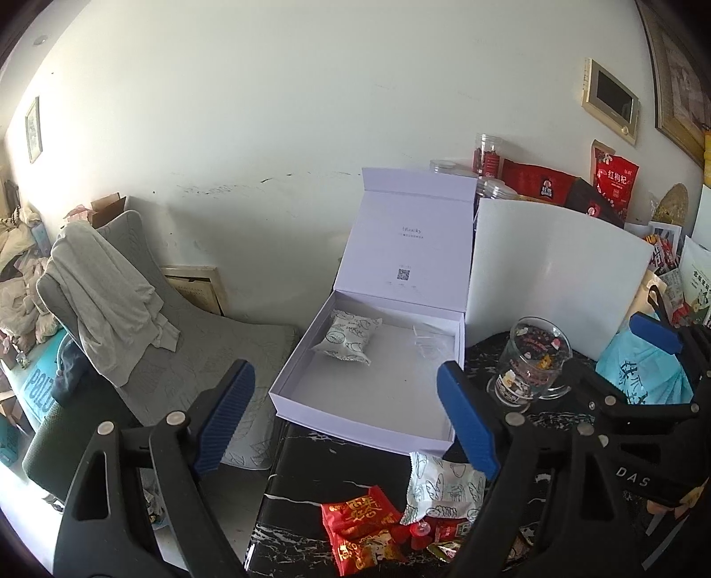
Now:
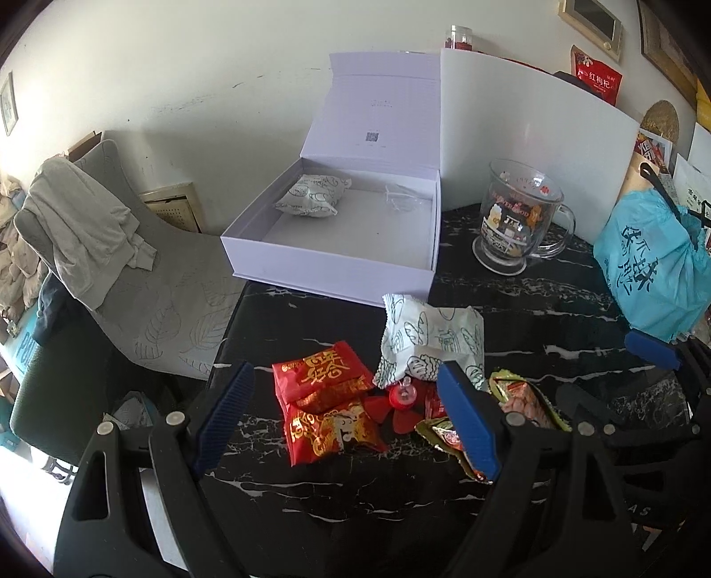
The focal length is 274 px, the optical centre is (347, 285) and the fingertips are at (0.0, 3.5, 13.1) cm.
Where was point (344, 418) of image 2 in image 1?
[377, 545]
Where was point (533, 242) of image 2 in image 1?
[540, 391]
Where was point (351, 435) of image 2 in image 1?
[382, 555]
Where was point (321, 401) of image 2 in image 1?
[359, 531]
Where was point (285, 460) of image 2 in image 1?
[331, 568]
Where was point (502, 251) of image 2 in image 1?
[512, 401]
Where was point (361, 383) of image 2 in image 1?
[390, 518]
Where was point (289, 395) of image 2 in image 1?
[335, 527]
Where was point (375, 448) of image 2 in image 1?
[397, 560]
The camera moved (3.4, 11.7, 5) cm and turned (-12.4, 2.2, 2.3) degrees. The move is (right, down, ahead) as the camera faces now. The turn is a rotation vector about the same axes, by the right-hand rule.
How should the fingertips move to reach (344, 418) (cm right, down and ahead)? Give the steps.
Match in image 1: (377, 545)
Lens distortion: too large to triangulate
Estimated depth: about 17.8 cm
Right of the camera: about -0.2 cm
Down from the camera: about 9.5 cm
Offset = (right, down, depth) - fingertips = (-0.2, 9.5, 17.8) - (0.0, 3.5, 13.1) = (-0.2, 6.0, 4.7) cm
Between the fingers? no
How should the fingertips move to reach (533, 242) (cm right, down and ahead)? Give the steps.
Match in image 1: (540, 391)
Lens distortion: too large to triangulate
Estimated depth: about 24.9 cm
Right of the camera: about 20.5 cm
Down from the camera: about -4.7 cm
Offset = (right, down, depth) - fingertips = (20.5, -4.7, 24.9) - (0.0, 3.5, 13.1) = (20.5, -8.2, 11.8) cm
Between the fingers? no
